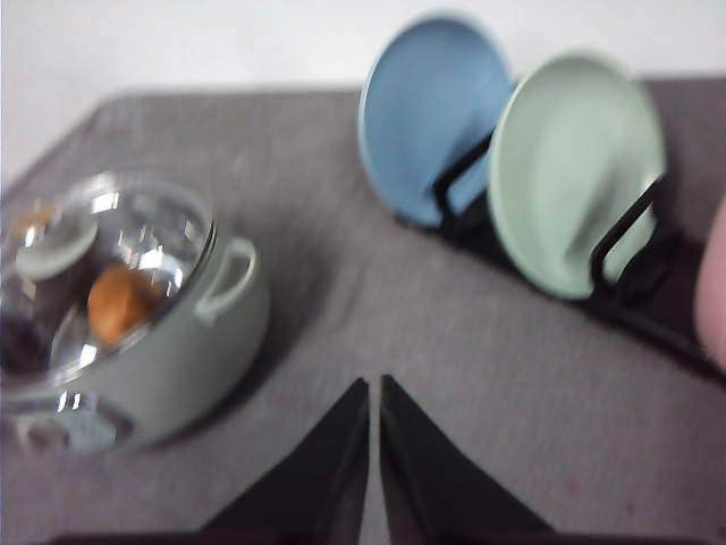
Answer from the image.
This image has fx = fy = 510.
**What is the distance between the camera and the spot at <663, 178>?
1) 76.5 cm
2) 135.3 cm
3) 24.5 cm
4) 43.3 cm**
4

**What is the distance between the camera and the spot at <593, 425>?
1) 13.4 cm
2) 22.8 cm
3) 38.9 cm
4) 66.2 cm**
3

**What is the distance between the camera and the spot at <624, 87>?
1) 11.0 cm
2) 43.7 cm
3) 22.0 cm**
2

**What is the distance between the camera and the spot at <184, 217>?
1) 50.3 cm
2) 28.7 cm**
1

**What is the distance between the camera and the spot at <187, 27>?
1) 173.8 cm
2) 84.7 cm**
2

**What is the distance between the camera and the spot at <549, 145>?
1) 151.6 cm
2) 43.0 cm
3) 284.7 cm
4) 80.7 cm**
2

